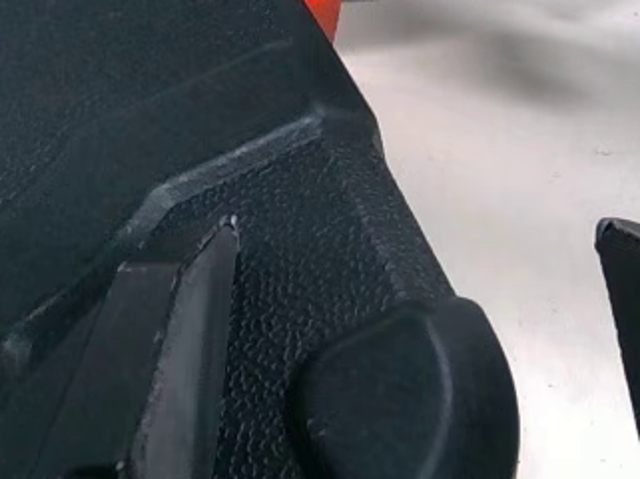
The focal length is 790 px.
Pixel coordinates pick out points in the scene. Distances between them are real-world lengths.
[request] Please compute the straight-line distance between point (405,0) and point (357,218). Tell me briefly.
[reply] Around 0.113 metres.
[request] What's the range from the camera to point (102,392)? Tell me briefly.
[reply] Looks like 0.073 metres.
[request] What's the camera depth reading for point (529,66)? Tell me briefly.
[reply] Roughly 0.189 metres.
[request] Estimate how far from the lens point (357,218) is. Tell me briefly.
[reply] Point (357,218) sits about 0.107 metres away.
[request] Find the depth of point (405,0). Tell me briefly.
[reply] The depth is 0.201 metres.
